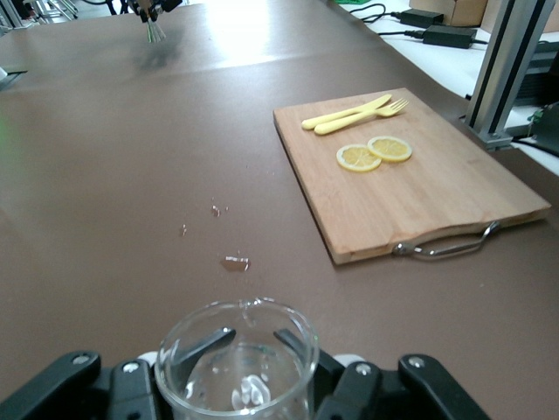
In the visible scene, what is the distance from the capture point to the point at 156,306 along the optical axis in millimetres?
325

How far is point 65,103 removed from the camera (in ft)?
2.342

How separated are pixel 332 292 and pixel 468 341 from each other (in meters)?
0.118

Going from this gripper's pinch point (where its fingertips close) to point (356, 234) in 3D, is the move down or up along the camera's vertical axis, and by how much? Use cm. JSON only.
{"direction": "up", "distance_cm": 3.7}

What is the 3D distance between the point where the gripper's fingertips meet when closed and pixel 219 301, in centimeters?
16.8

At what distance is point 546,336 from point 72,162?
2.075 feet

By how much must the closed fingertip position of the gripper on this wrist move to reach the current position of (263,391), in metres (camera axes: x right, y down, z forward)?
(0.004, 0.007, -0.039)

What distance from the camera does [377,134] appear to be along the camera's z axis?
485 mm

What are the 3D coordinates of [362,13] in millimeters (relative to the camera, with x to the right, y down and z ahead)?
(250, -616, 1044)

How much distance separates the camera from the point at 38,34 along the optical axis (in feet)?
3.921

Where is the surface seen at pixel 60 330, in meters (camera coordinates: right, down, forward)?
(-0.207, 0.111, 0.314)

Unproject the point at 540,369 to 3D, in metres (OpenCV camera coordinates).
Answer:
(0.196, 0.120, 0.254)

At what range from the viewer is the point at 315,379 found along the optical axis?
0.369 ft

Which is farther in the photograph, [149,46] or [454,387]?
[149,46]

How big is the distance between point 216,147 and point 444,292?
37.9 centimetres

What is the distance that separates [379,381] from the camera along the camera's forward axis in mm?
104

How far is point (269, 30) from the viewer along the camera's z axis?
0.988 m

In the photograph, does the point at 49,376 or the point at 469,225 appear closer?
the point at 49,376

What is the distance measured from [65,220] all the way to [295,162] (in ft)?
1.005

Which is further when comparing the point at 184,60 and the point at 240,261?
the point at 184,60

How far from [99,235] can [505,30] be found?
1.784 feet

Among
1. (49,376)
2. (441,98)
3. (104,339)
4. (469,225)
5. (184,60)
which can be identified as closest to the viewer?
(49,376)

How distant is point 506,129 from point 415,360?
532 millimetres

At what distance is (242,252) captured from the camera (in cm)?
36.6

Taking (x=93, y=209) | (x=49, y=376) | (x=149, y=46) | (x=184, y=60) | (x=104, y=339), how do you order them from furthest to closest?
(x=149, y=46)
(x=184, y=60)
(x=93, y=209)
(x=104, y=339)
(x=49, y=376)

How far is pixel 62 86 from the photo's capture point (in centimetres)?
79.2

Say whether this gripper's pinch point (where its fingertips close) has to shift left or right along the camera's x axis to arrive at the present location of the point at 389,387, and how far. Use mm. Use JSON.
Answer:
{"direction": "right", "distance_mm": 43}
